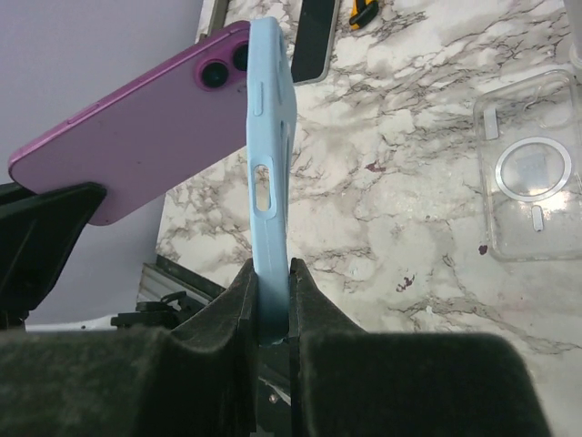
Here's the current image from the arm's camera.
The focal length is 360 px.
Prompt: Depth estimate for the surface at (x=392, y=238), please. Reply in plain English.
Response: In this image, the depth of the surface at (x=392, y=238) is roughly 38.0 cm.

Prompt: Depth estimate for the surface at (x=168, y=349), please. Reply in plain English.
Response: In this image, the depth of the surface at (x=168, y=349) is roughly 4.0 cm.

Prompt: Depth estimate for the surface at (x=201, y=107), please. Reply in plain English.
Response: In this image, the depth of the surface at (x=201, y=107) is roughly 18.9 cm.

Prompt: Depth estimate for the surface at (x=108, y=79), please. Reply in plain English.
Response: In this image, the depth of the surface at (x=108, y=79) is roughly 70.4 cm.

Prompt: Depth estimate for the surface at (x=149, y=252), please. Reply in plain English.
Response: In this image, the depth of the surface at (x=149, y=252) is roughly 81.2 cm.

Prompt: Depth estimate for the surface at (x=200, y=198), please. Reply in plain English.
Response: In this image, the depth of the surface at (x=200, y=198) is roughly 67.1 cm.

